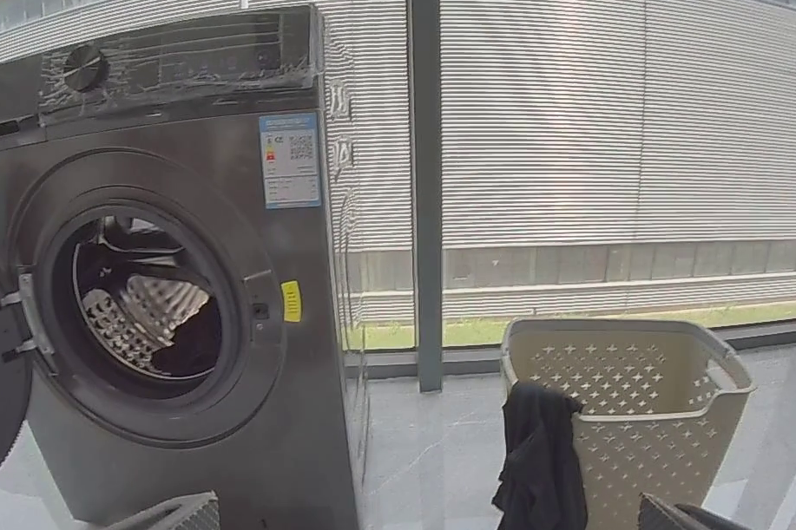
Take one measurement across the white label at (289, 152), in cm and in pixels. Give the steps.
Physical size ~ 11.0 cm
Opposite edges: (288, 113), (292, 207)
Size in the image = sqrt((292 - 288)**2 + (207 - 113)**2) = 94 px
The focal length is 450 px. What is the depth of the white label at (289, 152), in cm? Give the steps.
Depth = focal length * physical size / size in the image = 450 * 11.0 / 94 = 52.7 cm
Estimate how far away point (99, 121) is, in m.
0.475
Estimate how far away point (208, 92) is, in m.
0.472
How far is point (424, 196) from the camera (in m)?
1.056
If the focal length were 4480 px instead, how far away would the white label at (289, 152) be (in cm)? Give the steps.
Depth = focal length * physical size / size in the image = 4480 * 11.0 / 94 = 524.3 cm
